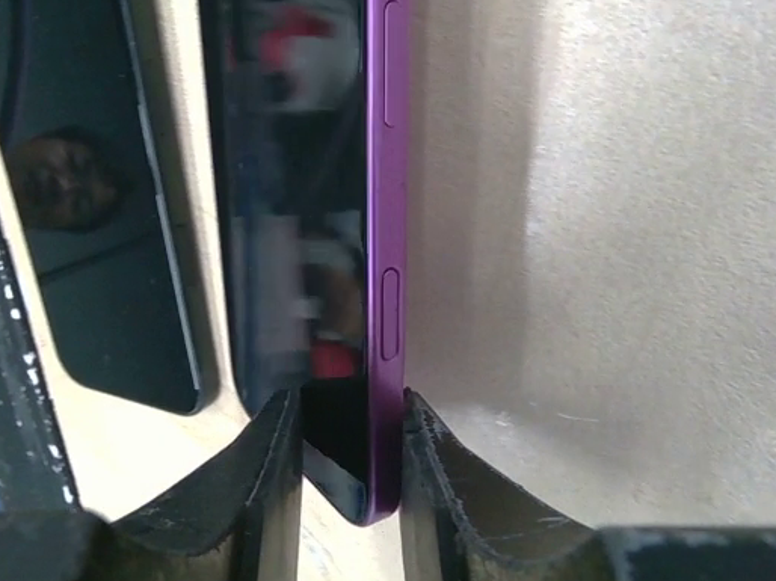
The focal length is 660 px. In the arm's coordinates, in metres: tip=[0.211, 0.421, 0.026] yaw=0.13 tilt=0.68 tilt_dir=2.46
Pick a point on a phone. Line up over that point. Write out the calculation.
Phone: pixel (304, 20)
Going straight down, the gripper lands at: (349, 438)
Gap right in the image ≈ -0.010 m
Gap up in the image ≈ 0.086 m
Image right, in the arm's axes = (cos(yaw), sin(yaw)) = (cos(0.13), sin(0.13)) = (0.992, 0.130)
Image up, in the arm's axes = (-sin(yaw), cos(yaw)) = (-0.130, 0.992)
Move = gap right × image right + gap up × image up = -0.010 × (0.992, 0.130) + 0.086 × (-0.130, 0.992) = (-0.021, 0.084) m
Target = tip + move = (0.211, 0.421) + (-0.021, 0.084) = (0.190, 0.505) m
Length of the move = √((-0.021)² + 0.084²) = 0.087 m
Lined up to begin with (within 0.02 m)? 0.087 ≥ 0.02, so no
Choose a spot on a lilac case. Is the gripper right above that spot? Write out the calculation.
Lilac case: pixel (384, 405)
Going straight down, the gripper lands at: (349, 438)
Gap right in the image ≈ 0.012 m
Gap up in the image ≈ 0.016 m
Image right, in the arm's axes = (cos(yaw), sin(yaw)) = (cos(0.13), sin(0.13)) = (0.992, 0.130)
Image up, in the arm's axes = (-sin(yaw), cos(yaw)) = (-0.130, 0.992)
Move = gap right × image right + gap up × image up = 0.012 × (0.992, 0.130) + 0.016 × (-0.130, 0.992) = (0.010, 0.017) m
Target = tip + move = (0.211, 0.421) + (0.010, 0.017) = (0.221, 0.438) m
Length of the move = √(0.010² + 0.017²) = 0.01972 m
Lined up (within 0.02 m)? 0.01972 < 0.02, so yes
